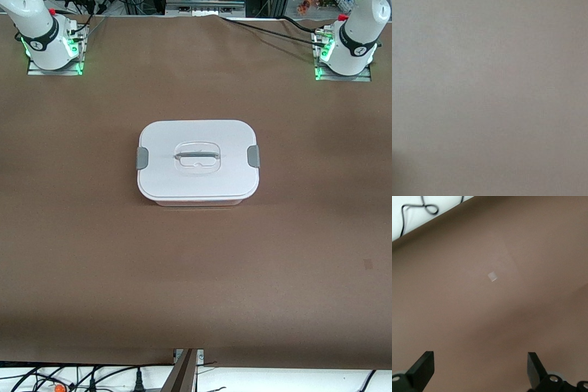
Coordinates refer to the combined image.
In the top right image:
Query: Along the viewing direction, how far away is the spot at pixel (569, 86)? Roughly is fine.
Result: 58 centimetres or so.
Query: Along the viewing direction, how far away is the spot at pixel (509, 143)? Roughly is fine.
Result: 60 centimetres or so.
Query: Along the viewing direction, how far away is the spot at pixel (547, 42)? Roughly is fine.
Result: 59 centimetres or so.
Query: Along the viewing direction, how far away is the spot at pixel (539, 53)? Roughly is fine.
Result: 59 centimetres or so.
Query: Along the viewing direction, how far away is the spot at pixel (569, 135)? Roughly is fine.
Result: 58 centimetres or so.
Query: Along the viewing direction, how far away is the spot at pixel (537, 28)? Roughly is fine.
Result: 60 centimetres or so.
